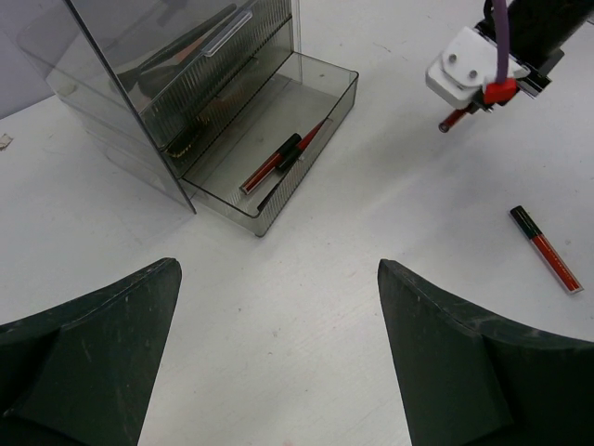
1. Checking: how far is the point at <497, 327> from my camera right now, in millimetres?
78 millimetres
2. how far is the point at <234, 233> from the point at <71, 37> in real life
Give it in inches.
9.5 inches
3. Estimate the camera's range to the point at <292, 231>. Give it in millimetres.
422 millimetres
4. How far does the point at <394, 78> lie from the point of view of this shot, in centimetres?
52.4 centimetres
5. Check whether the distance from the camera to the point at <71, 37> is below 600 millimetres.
Yes
